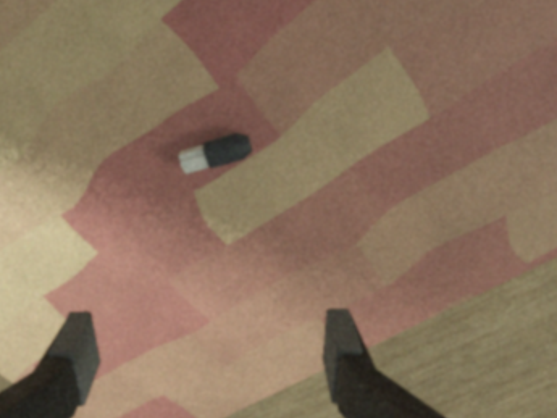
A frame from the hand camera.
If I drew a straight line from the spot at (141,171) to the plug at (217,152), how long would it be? 5.4 centimeters
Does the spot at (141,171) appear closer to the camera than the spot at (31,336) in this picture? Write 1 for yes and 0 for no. 1
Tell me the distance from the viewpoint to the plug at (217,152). 27.4 centimeters
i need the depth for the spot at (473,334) 132.6 centimeters
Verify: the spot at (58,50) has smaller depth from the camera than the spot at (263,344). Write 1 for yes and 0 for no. 1
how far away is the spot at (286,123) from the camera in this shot 28.3 centimeters
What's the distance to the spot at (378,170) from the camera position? 29.8 centimeters
